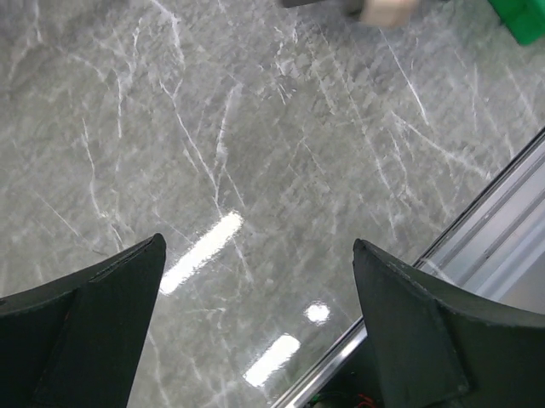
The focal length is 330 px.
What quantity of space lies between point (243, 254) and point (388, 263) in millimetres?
301

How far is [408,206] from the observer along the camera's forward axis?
405 millimetres

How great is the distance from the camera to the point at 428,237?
399mm

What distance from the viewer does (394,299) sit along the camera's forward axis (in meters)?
0.099

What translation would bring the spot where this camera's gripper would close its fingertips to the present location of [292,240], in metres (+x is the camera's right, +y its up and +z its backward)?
(0.031, -0.024, -0.252)

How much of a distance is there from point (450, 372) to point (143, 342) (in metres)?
0.103

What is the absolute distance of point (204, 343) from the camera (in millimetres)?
387

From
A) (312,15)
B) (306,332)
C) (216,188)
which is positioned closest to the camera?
(306,332)

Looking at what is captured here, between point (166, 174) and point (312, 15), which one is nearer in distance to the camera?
point (166, 174)

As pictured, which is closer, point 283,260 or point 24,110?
point 283,260

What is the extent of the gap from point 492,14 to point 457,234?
300 millimetres

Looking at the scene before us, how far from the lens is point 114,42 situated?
442 millimetres

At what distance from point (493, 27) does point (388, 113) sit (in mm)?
187

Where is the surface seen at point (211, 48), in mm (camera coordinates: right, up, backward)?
(-79, 209, -438)

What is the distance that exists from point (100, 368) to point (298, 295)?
1.031 ft

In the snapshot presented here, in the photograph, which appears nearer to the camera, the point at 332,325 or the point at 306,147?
the point at 332,325

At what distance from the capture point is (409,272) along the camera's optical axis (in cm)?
10.2

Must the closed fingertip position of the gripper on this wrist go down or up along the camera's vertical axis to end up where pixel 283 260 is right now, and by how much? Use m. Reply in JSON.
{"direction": "down", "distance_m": 0.047}

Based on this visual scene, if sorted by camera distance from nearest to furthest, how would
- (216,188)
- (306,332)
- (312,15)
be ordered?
1. (306,332)
2. (216,188)
3. (312,15)

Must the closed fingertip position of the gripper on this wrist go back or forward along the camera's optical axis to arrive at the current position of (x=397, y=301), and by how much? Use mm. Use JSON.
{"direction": "back", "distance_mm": 52}

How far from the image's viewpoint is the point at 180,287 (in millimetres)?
396

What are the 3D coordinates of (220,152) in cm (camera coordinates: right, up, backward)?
(-6.3, 6.7, -41.8)

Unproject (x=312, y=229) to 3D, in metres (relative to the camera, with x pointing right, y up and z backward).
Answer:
(0.049, -0.028, -0.403)

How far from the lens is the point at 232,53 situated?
1.432 ft

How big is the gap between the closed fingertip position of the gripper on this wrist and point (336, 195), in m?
0.274

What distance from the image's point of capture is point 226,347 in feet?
1.266

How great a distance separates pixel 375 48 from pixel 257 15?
6.44 inches
